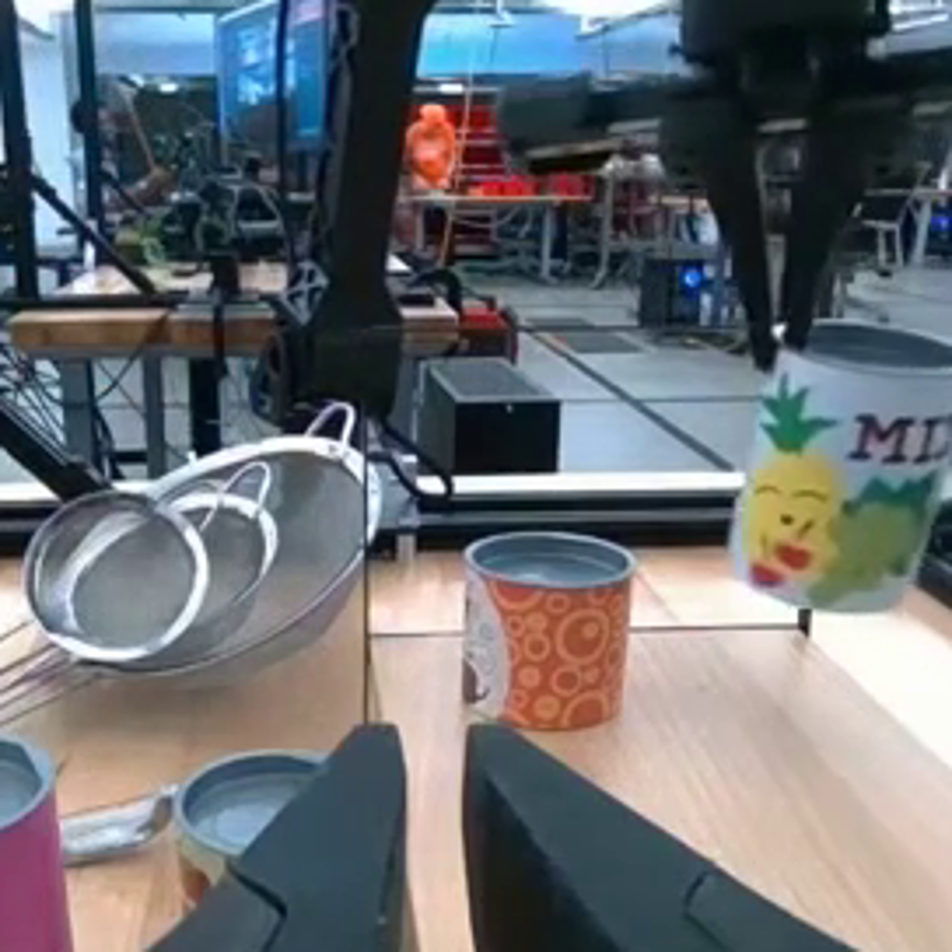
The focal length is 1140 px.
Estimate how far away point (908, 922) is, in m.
0.315
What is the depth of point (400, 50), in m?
0.616
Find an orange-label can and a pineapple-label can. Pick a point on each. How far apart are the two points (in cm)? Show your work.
Orange-label can: pixel (554, 624), depth: about 41.6 cm
Pineapple-label can: pixel (845, 467), depth: about 39.2 cm
Difference across the image: about 11.1 cm
Depth difference = 41.6 - 39.2 = 2.4 cm
Total distance = sqrt(difference across the image^2 + depth difference^2) = sqrt(11.1^2 + 2.4^2) = 11.4 cm
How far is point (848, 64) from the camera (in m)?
0.348
